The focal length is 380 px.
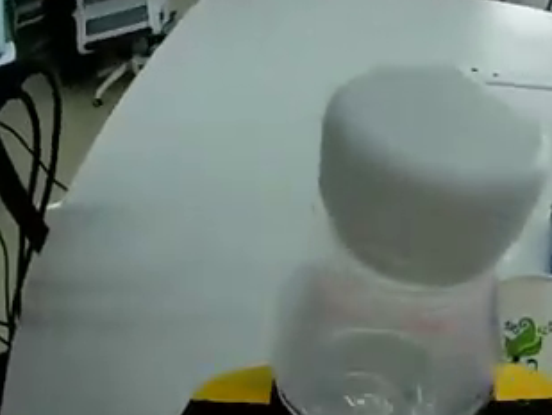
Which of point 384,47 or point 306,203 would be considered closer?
point 306,203

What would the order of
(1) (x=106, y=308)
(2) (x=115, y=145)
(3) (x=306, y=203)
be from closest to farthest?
(1) (x=106, y=308), (3) (x=306, y=203), (2) (x=115, y=145)

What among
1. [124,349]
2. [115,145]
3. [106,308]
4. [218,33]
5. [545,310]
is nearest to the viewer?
[545,310]

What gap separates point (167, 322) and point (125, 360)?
3.7 centimetres

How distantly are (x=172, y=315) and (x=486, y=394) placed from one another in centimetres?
19.5

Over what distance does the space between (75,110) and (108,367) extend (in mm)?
2311

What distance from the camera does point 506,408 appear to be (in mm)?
69

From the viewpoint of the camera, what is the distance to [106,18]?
1741 millimetres

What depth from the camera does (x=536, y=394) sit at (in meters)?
0.071

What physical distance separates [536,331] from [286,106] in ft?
1.074

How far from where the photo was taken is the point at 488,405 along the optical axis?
0.072 m

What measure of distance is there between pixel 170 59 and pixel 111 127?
181 mm

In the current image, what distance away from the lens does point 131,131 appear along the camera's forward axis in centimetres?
38.6

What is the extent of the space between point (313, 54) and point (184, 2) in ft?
10.970

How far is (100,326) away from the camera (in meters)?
0.225

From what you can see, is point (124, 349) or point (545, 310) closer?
point (545, 310)

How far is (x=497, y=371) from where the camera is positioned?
83 millimetres

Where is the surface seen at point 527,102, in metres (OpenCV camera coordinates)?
(0.315, -0.138, 0.391)

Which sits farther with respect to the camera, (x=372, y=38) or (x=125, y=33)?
(x=125, y=33)

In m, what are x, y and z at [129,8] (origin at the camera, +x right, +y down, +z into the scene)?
(-0.870, -1.036, 1.746)

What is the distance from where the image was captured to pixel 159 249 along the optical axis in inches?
10.56

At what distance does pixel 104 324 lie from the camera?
0.742 ft

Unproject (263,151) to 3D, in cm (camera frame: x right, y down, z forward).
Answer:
(-1.2, -5.0, 34.0)
